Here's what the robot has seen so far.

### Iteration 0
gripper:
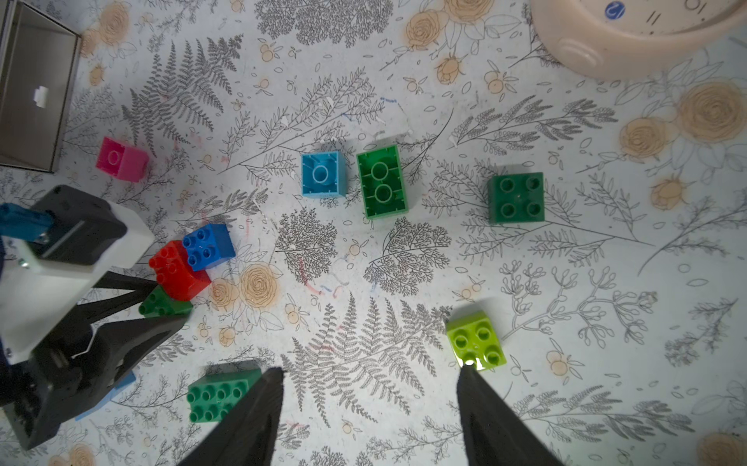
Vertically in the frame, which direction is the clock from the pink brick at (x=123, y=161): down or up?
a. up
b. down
a. up
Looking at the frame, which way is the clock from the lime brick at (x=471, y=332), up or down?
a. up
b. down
a. up
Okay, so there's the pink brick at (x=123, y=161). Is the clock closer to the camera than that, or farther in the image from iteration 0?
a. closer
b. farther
a. closer
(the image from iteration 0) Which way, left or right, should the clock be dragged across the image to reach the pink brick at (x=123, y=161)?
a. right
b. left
b. left

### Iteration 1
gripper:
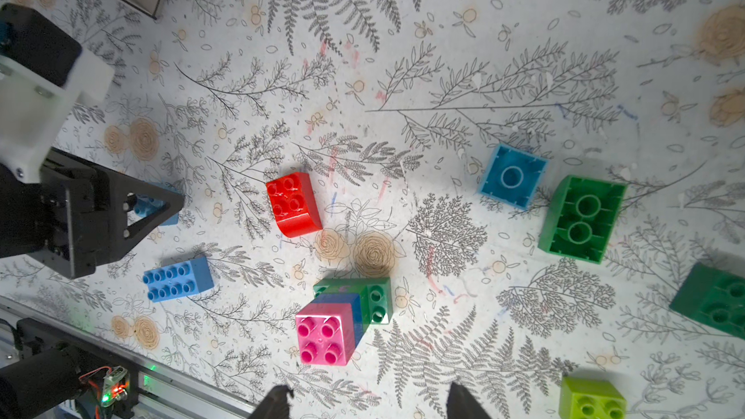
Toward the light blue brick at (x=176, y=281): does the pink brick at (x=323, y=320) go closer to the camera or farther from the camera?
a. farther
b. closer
a. farther
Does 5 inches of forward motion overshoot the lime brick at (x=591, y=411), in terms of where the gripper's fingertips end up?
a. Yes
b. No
a. Yes
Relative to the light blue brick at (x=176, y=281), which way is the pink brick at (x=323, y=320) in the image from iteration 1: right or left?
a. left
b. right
b. right
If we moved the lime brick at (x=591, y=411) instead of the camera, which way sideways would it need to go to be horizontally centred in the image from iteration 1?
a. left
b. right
a. left

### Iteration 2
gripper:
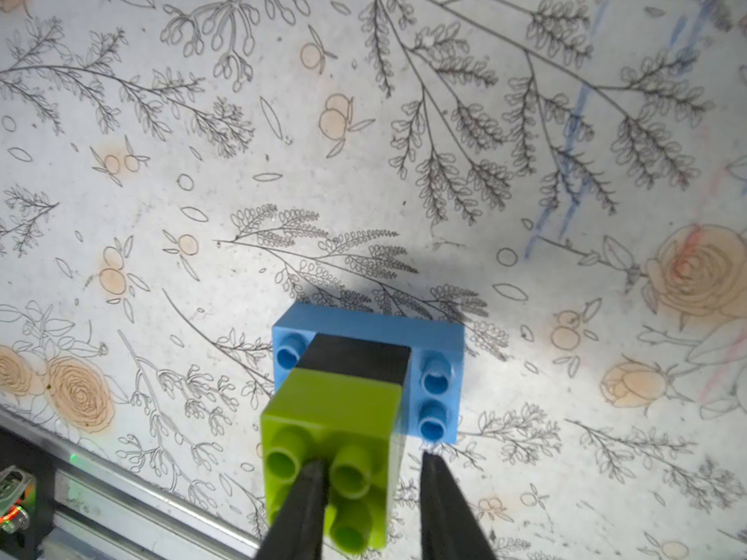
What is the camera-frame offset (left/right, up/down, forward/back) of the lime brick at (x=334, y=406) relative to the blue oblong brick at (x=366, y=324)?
Left by 0.3 inches; down by 0.5 inches; back by 1.4 inches
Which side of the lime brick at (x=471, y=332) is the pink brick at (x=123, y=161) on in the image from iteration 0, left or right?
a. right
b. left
b. left
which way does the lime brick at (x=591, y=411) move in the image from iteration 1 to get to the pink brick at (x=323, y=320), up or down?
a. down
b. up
b. up
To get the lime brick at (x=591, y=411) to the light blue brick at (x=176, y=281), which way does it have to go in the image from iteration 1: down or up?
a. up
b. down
a. up
